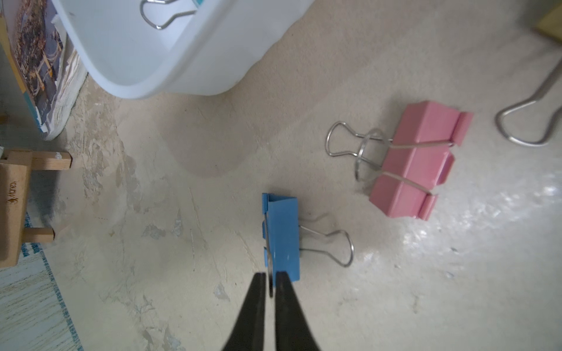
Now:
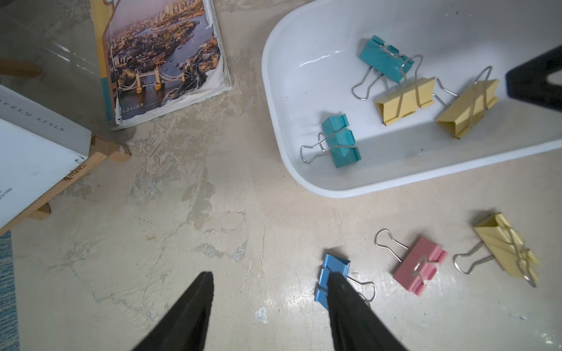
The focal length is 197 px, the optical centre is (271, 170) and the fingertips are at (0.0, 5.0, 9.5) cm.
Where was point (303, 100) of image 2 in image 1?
out of view
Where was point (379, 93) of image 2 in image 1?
out of view
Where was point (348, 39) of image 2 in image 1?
out of view
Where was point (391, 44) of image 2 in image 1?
out of view
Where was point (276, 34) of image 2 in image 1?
out of view
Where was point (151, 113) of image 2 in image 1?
[57, 105]
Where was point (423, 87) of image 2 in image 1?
out of view
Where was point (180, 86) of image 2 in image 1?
[61, 58]
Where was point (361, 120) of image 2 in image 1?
out of view
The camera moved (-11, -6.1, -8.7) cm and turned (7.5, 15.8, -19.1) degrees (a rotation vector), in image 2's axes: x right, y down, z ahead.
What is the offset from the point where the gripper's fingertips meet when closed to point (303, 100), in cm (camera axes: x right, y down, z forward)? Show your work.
Same point in image 1: out of view, so can't triangulate
Depth ≈ 22.2 cm
Right of the camera ≈ 3.6 cm
Down from the camera ≈ -7.4 cm
Offset = (right, down, depth) - fingertips = (3.6, -7.4, 22.2) - (0.0, 5.0, 9.5) = (3.6, -12.4, 12.7) cm
If I closed now, would that point be between the fingertips? no
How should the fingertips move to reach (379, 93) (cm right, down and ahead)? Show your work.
Same point in image 1: out of view, so can't triangulate
Depth ≈ 21.1 cm
Right of the camera ≈ 11.6 cm
Down from the camera ≈ -7.8 cm
Offset = (right, down, depth) - fingertips = (11.6, -7.8, 21.1) - (0.0, 5.0, 9.5) = (11.6, -12.8, 11.6) cm
If I closed now, would that point be between the fingertips? no
